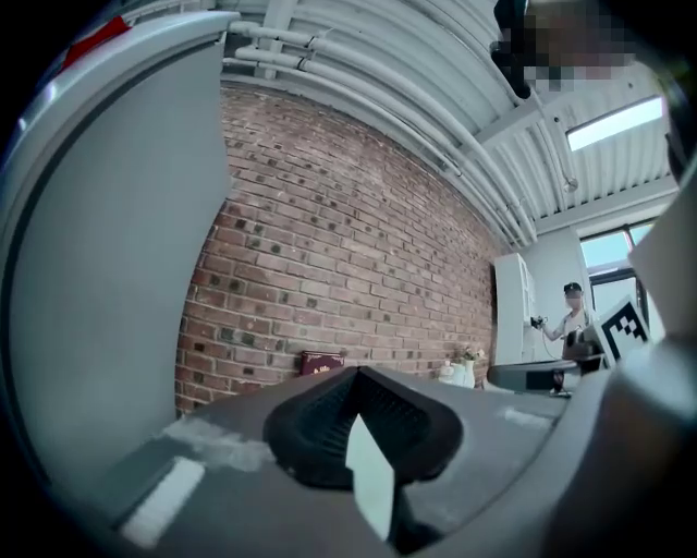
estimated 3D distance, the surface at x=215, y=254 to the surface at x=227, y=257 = 4.8 centimetres
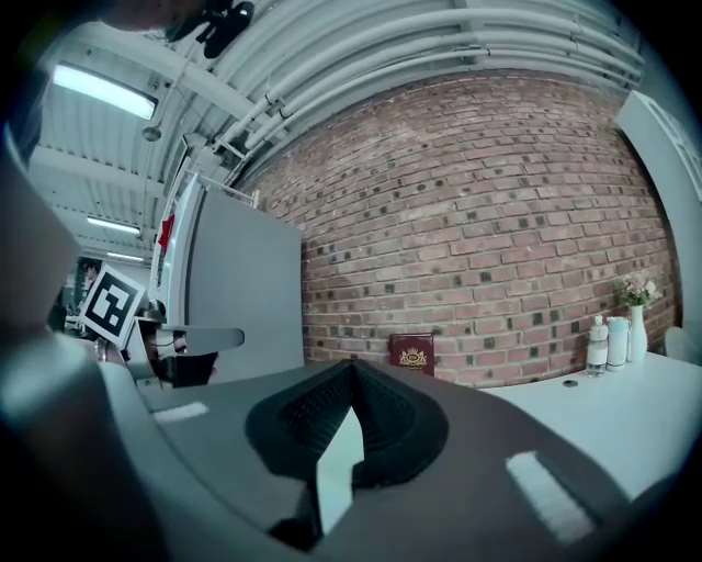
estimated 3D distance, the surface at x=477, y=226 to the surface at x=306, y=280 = 81.4 centimetres
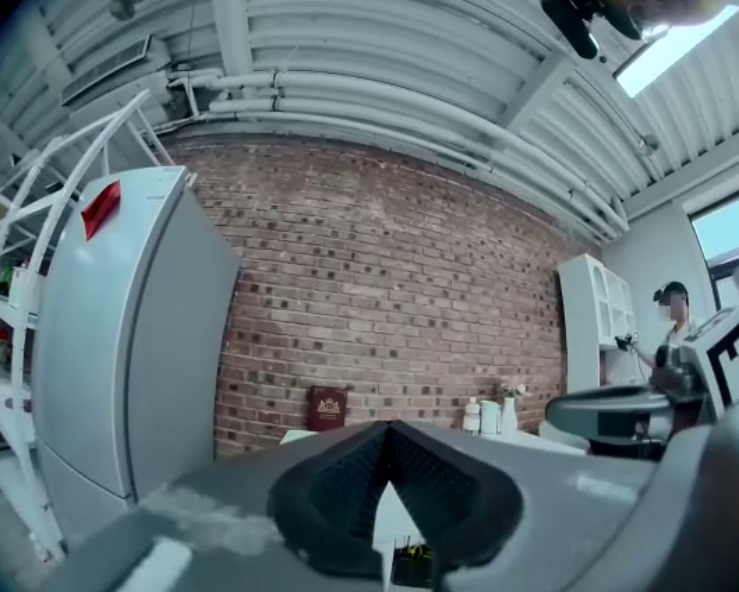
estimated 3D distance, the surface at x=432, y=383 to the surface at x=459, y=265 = 68.0 centimetres
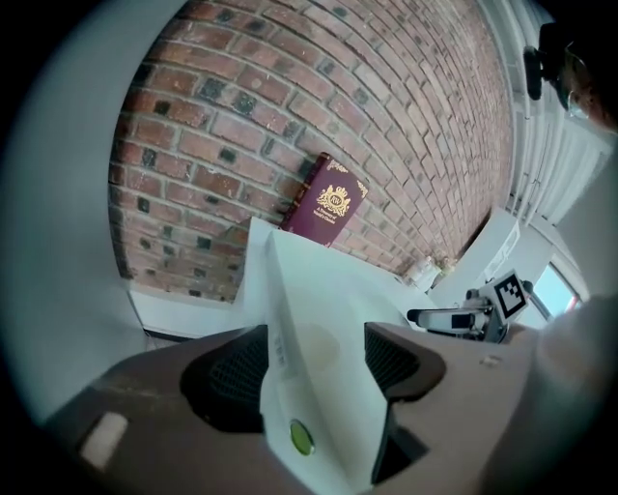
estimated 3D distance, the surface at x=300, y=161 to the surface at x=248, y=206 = 16.4 centimetres
